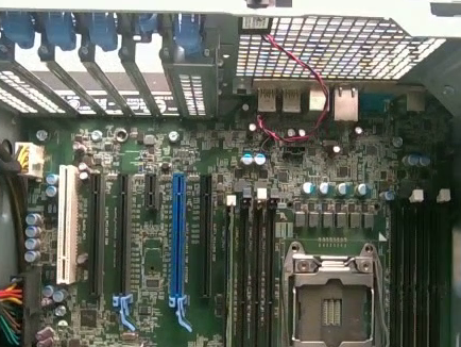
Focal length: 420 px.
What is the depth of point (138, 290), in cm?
31.7
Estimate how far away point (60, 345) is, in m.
0.31
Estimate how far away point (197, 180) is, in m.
0.32
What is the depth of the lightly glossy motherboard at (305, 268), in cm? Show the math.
Real span ≈ 30.8 cm
Opposite edges: (42, 271), (447, 267)
Span in the image = √((447 − 42)² + (271 − 267)²) = 405 px
Distance from the camera = focal length × real span ÷ span in the image = 420 × 30.8 ÷ 405 = 31.9 cm
